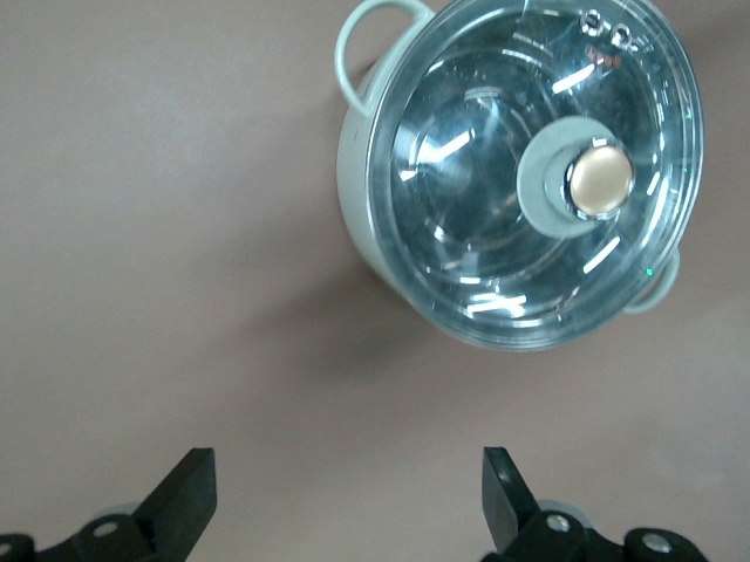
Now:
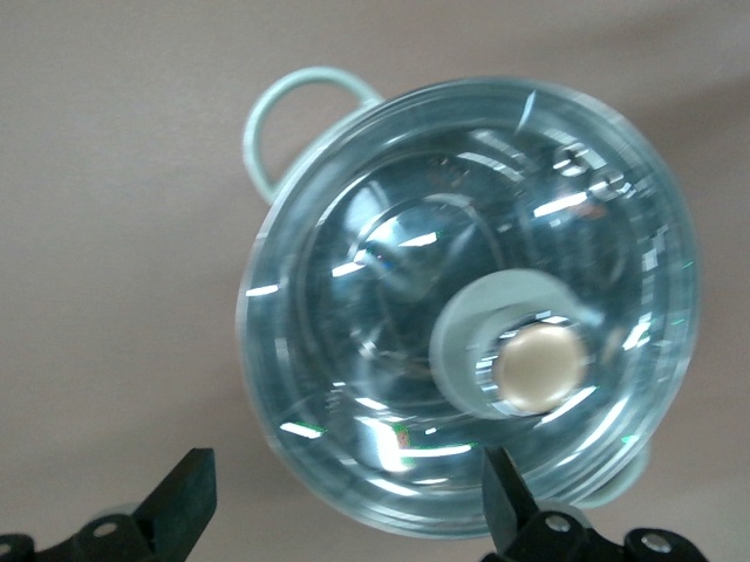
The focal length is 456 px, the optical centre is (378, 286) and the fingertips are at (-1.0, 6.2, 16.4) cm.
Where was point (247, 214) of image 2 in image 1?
[312, 149]
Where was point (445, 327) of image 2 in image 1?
[521, 175]
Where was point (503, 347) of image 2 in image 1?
[572, 173]
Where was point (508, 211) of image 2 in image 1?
[529, 92]
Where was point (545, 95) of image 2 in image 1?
out of view
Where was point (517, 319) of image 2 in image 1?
[577, 151]
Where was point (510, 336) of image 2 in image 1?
[574, 164]
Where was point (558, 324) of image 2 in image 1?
[609, 145]
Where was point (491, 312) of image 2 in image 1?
[555, 153]
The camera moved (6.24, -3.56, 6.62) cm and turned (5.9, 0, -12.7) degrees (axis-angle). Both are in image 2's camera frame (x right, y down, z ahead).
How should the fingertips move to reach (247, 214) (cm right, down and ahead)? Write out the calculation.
Same point in image 1: (312, 149)
Lens distortion: small
Without the rotation = (312, 149) rotated by (-5.9, 0, 12.7) degrees = (340, 188)
Parallax in x = 340 − 247 = 93 px
Pixels from centre = 340 − 378 = -38 px
Depth = (focal length × move right − pixels from centre × move ahead) ÷ parallax = (456 × 6.24 − (-38) × 6.62) ÷ 93 = (2845.44 − (-251.56)) ÷ 93 = 3097 ÷ 93 = 33.3 cm
Right of the camera = (x − centre x) × depth ÷ focal length = (247 − 378) × 33.3 ÷ 456 = -9.6 cm
Down from the camera = (y − centre y) × depth ÷ focal length = (214 − 286) × 33.3 ÷ 456 = -5.3 cm
Offset = (right, down, depth) − fingertips = (-9.6, -5.3, 33.3) − (-1.0, 6.2, 16.4) = (-8.6, -11.5, 16.9) cm
Between the fingers? no
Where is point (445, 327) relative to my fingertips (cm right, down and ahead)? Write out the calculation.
Same point in image 1: (521, 175)
Lens distortion: small
Without the rotation = (521, 175) rotated by (-5.9, 0, 12.7) degrees = (534, 257)
Parallax in x = 534 − 445 = 89 px
Pixels from centre = 534 − 378 = 156 px
Depth = (focal length × move right − pixels from centre × move ahead) ÷ parallax = (456 × 6.24 − 156 × 6.62) ÷ 89 = (2845.44 − 1032.72) ÷ 89 = 1812.72 ÷ 89 = 20.4 cm
Right of the camera = (x − centre x) × depth ÷ focal length = (445 − 378) × 20.4 ÷ 456 = 3.0 cm
Down from the camera = (y − centre y) × depth ÷ focal length = (327 − 286) × 20.4 ÷ 456 = 1.8 cm
Offset = (right, down, depth) − fingertips = (3.0, 1.8, 20.4) − (-1.0, 6.2, 16.4) = (4.0, -4.4, 4.0) cm
Between the fingers? no
